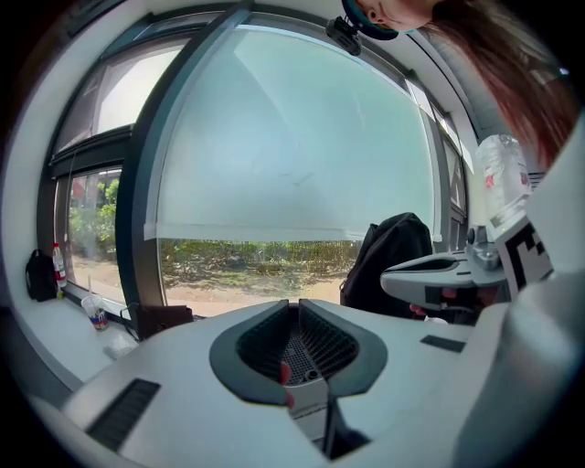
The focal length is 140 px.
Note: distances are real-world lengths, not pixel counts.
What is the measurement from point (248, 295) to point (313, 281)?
0.700 metres

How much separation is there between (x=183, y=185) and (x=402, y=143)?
1136 mm

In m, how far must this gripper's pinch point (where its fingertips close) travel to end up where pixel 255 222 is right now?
0.365

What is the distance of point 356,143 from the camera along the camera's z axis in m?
0.530

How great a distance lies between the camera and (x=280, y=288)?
1.174 m

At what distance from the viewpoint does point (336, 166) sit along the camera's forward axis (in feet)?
1.666

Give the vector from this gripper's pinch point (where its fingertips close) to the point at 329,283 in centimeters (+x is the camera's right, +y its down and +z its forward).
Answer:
(37.0, 48.7, 127.3)

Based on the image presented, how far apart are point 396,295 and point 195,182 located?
55.1 cm

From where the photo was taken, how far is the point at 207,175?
386mm

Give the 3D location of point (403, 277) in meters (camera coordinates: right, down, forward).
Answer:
(0.117, 0.048, 0.120)

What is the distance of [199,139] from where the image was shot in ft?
1.203

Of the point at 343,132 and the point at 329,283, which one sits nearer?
the point at 343,132

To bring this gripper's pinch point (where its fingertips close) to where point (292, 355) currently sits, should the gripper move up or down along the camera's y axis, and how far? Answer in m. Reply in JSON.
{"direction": "down", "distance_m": 0.228}

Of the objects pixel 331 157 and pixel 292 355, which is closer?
pixel 292 355

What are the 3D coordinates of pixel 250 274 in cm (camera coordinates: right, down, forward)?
(-42.6, 41.8, 130.8)

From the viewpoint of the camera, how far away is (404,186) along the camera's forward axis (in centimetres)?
63.9

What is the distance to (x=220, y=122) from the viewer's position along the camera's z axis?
0.379 m

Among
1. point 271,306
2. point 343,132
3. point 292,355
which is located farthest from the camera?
point 343,132

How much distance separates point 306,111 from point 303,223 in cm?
46.6

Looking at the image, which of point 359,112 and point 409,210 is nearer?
point 359,112

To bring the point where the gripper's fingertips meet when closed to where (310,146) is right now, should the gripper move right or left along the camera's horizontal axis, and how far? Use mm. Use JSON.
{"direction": "right", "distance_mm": 55}

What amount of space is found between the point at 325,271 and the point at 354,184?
1206 millimetres

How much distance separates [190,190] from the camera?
0.375 meters

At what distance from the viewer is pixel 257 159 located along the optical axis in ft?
1.396

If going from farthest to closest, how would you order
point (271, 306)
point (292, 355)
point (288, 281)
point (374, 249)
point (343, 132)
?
point (288, 281) > point (343, 132) > point (374, 249) > point (292, 355) > point (271, 306)

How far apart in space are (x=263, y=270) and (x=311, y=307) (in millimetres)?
1331

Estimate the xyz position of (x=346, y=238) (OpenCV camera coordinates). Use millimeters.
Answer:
(216, 22, 540)
